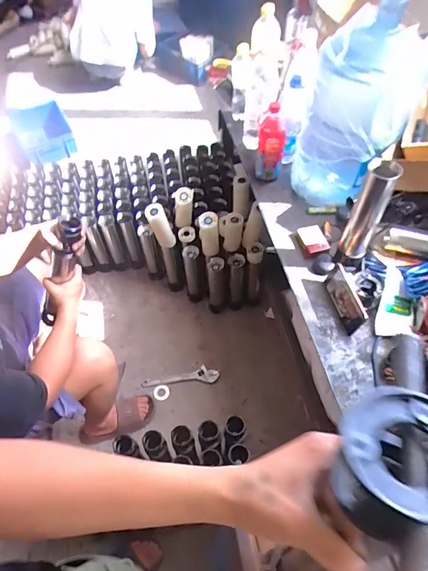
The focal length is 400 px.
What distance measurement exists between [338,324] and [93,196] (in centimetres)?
119.9

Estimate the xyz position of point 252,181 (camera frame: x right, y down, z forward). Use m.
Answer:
(0.122, -0.336, 1.324)

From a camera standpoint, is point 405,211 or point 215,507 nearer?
point 215,507

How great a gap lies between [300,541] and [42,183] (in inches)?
70.35

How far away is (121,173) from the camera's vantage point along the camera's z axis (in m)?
1.85

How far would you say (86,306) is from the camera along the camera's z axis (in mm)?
1700

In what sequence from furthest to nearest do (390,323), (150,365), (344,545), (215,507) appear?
(150,365)
(390,323)
(215,507)
(344,545)

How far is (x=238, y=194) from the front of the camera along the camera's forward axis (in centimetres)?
159.6

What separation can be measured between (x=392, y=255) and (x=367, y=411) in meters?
0.88

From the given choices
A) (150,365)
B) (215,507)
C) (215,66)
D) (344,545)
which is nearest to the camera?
(344,545)

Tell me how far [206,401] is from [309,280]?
694mm

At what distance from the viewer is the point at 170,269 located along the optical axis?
1.76 m

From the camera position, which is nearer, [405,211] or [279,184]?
[405,211]

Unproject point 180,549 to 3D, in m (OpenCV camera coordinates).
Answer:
(-0.101, 0.794, 1.166)

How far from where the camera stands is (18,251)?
107.9cm

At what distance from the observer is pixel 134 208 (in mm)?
1730

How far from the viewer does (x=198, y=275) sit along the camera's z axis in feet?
5.40

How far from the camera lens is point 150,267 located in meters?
1.79

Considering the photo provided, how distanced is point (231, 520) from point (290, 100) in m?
1.18

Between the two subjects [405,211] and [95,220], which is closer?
[405,211]

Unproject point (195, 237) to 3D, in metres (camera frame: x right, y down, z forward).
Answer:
(-0.075, -0.188, 1.596)

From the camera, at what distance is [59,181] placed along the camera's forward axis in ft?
5.93

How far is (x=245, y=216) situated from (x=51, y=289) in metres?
0.77
